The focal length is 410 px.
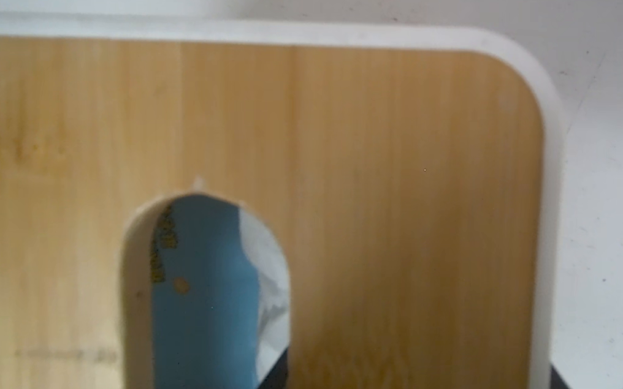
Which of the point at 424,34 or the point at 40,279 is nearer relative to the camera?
the point at 424,34

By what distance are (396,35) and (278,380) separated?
65 mm

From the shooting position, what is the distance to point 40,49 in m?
0.085

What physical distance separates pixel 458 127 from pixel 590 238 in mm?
142

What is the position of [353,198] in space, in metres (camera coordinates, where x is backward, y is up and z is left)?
(-0.075, 0.000, -0.008)

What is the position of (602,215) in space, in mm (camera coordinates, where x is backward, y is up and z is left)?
(-161, -10, -127)

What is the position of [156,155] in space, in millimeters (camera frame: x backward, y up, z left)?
(-83, 7, 27)

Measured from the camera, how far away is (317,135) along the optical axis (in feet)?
0.244

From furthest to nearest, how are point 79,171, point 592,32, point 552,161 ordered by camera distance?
point 592,32
point 79,171
point 552,161

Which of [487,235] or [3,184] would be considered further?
[3,184]

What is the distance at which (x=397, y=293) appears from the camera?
0.076 metres

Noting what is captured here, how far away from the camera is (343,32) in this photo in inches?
2.75

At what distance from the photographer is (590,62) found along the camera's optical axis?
14.6 cm

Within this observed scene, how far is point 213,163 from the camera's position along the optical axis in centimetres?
8.1

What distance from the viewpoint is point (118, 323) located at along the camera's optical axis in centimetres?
8.8

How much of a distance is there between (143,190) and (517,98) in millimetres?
69

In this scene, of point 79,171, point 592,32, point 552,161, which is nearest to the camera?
point 552,161

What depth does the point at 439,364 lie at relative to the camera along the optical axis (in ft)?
0.250

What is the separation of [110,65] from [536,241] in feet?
0.267

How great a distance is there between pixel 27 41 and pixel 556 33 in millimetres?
166

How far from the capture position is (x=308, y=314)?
80 mm

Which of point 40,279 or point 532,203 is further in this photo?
point 40,279

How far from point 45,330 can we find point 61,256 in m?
0.013
